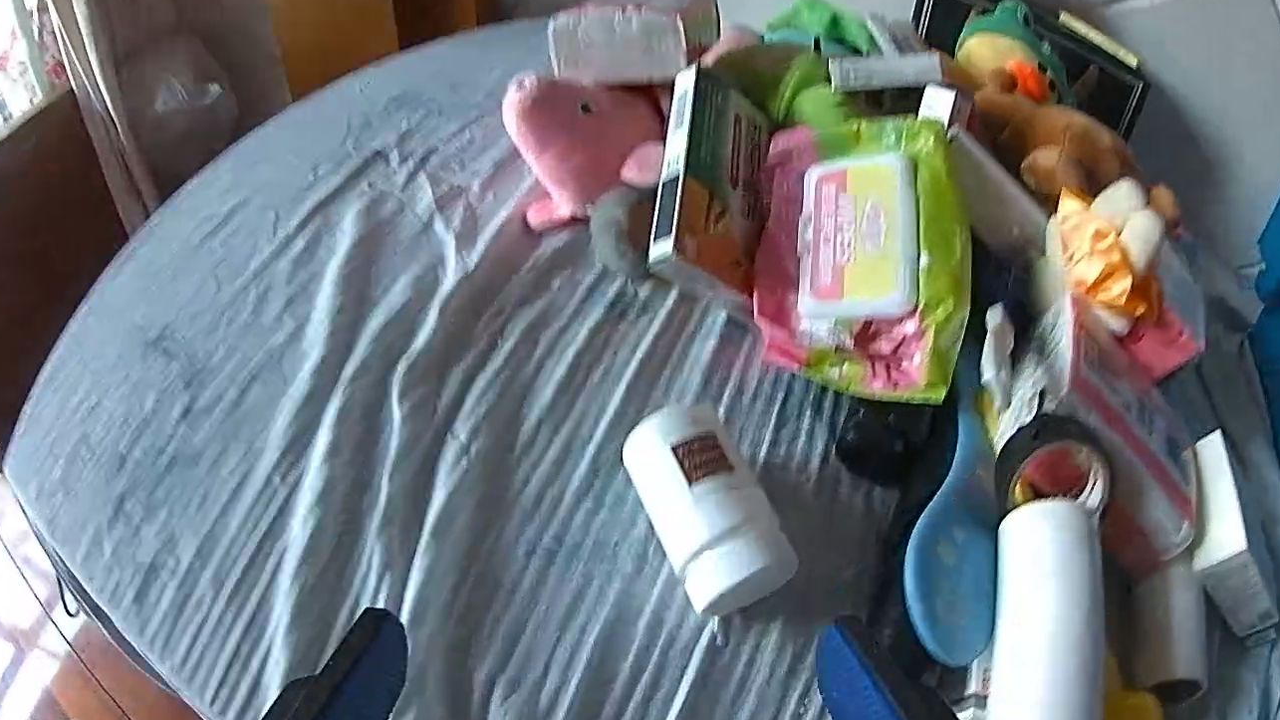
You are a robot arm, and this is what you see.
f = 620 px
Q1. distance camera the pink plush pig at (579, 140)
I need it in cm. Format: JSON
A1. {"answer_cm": 32.3}

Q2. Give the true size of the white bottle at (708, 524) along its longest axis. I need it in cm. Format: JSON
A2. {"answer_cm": 8.2}

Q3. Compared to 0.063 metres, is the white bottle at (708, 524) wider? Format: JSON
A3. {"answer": false}

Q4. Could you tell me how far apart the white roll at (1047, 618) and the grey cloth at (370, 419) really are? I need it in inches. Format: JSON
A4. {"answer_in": 11.8}

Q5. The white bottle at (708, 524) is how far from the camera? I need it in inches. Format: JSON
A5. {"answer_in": 8.4}

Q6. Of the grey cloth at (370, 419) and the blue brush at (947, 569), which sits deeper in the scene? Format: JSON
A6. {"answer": "grey cloth"}

